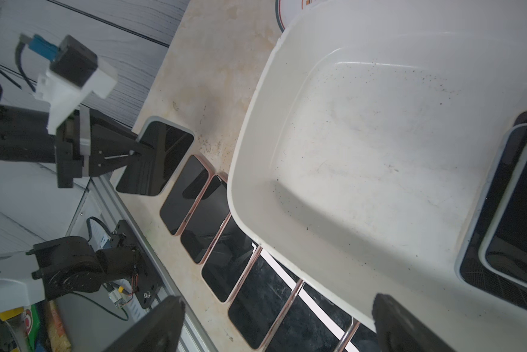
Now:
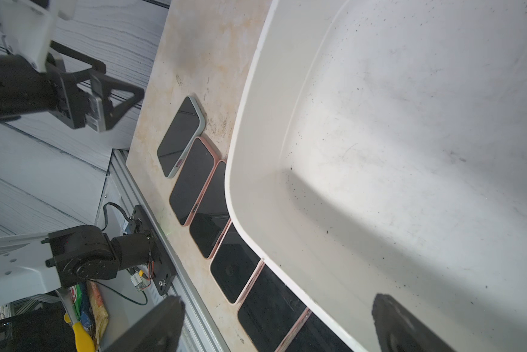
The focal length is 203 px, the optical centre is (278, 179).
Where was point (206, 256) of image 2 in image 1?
[197, 261]
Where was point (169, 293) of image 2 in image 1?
[153, 305]
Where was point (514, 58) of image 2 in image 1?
[419, 108]
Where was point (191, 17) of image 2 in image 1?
[191, 56]
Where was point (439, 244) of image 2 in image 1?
[385, 229]
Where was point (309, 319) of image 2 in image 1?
[293, 303]
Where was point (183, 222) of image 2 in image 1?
[173, 232]
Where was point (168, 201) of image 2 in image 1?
[158, 213]
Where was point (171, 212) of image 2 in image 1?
[160, 224]
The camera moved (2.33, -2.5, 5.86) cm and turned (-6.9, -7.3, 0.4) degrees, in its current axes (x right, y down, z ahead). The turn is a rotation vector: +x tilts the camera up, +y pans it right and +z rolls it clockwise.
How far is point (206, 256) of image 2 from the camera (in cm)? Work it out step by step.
Same point in image 1: (197, 261)
Lens distortion: small, but non-square pixels can throw off triangulation
Estimated depth ≈ 34.1 cm
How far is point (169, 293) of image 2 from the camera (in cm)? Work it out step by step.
Same point in image 1: (153, 305)
Lens distortion: small, but non-square pixels can throw off triangulation
Estimated depth ≈ 41.0 cm
